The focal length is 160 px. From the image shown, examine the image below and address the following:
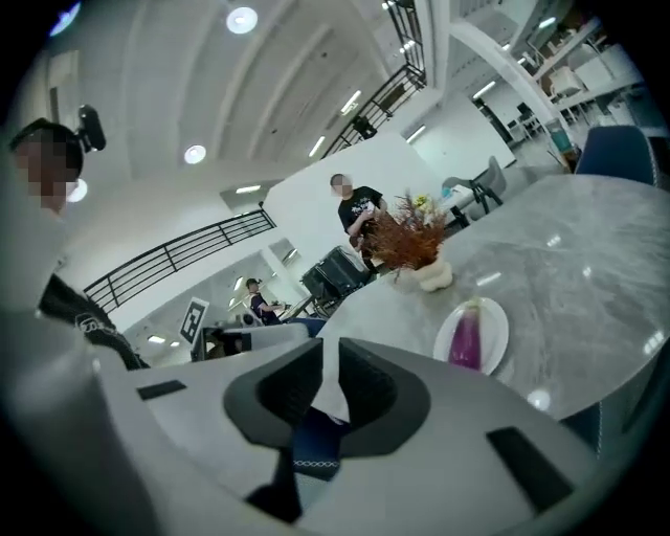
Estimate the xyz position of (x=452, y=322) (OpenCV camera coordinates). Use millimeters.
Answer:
(234, 116, 258)

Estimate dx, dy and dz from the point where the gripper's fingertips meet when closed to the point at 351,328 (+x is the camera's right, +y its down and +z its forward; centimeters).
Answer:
(7.6, 19.7, 48.1)

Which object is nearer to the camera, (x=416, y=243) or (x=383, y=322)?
(x=416, y=243)

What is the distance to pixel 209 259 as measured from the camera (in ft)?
11.17

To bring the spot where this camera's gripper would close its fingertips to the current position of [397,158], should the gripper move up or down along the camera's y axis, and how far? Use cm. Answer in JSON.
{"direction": "up", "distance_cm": 195.2}

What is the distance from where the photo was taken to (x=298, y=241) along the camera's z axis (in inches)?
180.81

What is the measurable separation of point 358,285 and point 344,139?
4421 mm

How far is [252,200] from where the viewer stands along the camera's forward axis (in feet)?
17.05

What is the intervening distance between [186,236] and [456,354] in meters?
5.12

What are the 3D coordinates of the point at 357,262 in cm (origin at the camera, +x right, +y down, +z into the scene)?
(58.6, -3.8, 380.9)

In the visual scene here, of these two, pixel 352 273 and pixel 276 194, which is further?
pixel 276 194

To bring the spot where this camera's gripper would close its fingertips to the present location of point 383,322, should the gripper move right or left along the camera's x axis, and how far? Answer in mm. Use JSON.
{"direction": "right", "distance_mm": 164}

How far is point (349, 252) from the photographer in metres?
3.83

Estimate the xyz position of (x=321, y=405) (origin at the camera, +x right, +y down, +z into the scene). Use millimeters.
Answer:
(-28, 347, 311)

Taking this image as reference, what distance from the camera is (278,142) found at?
527.8cm

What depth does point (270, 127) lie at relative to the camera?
4434mm

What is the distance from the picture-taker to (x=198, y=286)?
316.6cm

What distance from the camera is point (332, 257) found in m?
3.54

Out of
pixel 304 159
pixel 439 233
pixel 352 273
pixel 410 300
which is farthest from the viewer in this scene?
pixel 304 159

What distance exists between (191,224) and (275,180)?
369.2 centimetres

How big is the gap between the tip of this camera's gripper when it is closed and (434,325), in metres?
0.32

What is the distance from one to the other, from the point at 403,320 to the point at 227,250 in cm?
452.7

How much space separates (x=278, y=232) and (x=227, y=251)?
5.556 ft

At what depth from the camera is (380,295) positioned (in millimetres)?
652

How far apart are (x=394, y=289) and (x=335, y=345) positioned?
0.32 metres

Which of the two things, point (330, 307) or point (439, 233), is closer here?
point (439, 233)

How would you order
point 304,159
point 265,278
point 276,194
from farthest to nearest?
point 304,159, point 265,278, point 276,194
